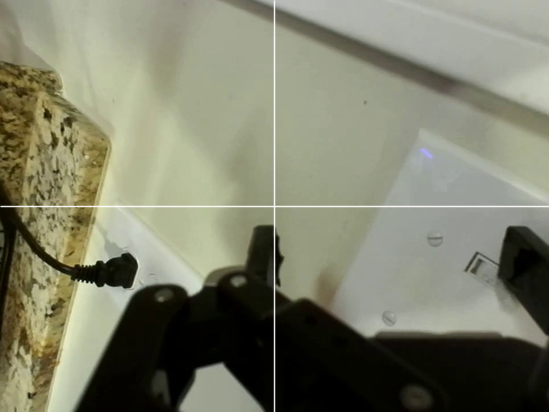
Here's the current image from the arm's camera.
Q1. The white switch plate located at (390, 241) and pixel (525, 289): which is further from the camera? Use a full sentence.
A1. Of the white switch plate located at (390, 241) and pixel (525, 289), the more remote from the camera is the white switch plate located at (390, 241).

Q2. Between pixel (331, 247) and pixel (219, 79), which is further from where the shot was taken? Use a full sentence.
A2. Between pixel (331, 247) and pixel (219, 79), the one that lies farther from the camera is pixel (219, 79).

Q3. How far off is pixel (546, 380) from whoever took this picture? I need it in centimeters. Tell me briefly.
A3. The depth of pixel (546, 380) is 6.8 centimeters.

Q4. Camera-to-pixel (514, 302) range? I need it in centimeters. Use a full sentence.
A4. Seen from the camera, pixel (514, 302) lies at a depth of 16.1 centimeters.

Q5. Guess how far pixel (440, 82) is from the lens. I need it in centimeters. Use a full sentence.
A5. Relative to the camera, pixel (440, 82) sits at a depth of 18.1 centimeters.

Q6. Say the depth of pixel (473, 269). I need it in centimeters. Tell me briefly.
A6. Pixel (473, 269) lies at roughly 17.2 centimeters from the camera.

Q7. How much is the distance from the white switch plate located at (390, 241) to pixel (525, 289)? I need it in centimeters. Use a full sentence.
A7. As the crow flies, the white switch plate located at (390, 241) to pixel (525, 289) is 7.0 centimeters.

